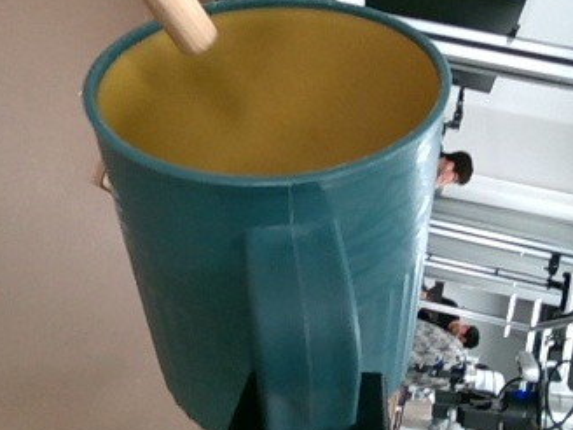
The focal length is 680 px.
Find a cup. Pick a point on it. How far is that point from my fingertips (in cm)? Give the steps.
Where the fingertips would meet: at (315, 410), depth ≈ 16.4 cm
Cup: at (273, 156), depth ≈ 19.4 cm
Forward = object depth - fingertip depth = 19.4 - 16.4 = 3.0 cm
Right of the fingertips ≈ -1.4 cm
Down from the fingertips ≈ -6.2 cm
Total distance = √(forward² + right² + down²) = √(3.0² + (-1.4)² + (-6.2)²) = 7.0 cm
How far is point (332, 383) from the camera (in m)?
0.120
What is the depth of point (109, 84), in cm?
14.6
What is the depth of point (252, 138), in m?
0.191
